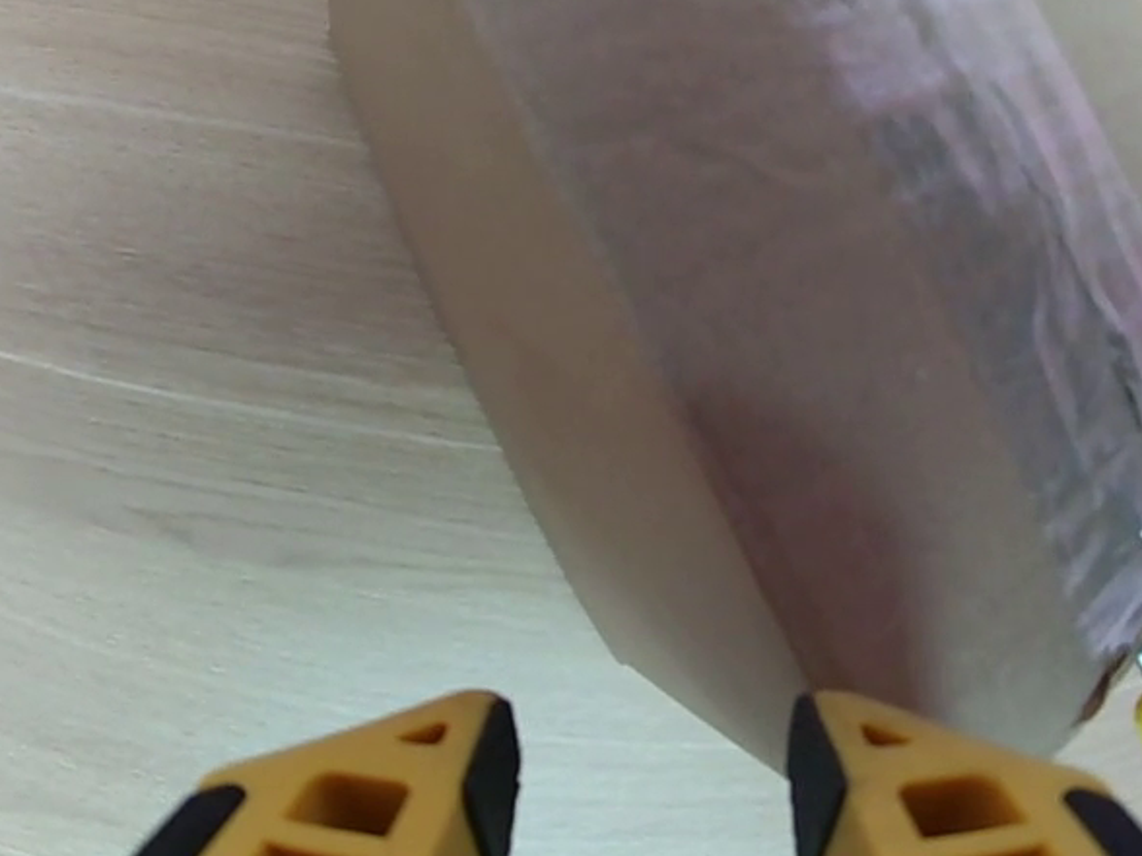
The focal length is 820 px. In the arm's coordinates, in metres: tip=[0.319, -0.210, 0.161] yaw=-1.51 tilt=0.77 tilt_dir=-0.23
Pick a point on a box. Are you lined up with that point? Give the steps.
Box: at (733, 204)
Where the gripper would land if lowered straight down: (510, 606)
Error right in the picture ≈ 0.004 m
Error up in the picture ≈ 0.060 m
Picture right, in the arm's axes = (cos(yaw), sin(yaw)) = (cos(-1.51), sin(-1.51)) = (0.061, -0.998)
Picture up, in the arm's axes = (-sin(yaw), cos(yaw)) = (0.998, 0.061)
Move = error right · picture right + error up · picture up = 0.004 · (0.061, -0.998) + 0.060 · (0.998, 0.061) = (0.060, 0.000) m
Target = tip + move = (0.319, -0.210) + (0.060, 0.000) = (0.379, -0.210) m
Length of the move = √(0.060² + 0.000²) = 0.060 m
Lined up (within 0.02 m)? 0.060 ≥ 0.02, so no
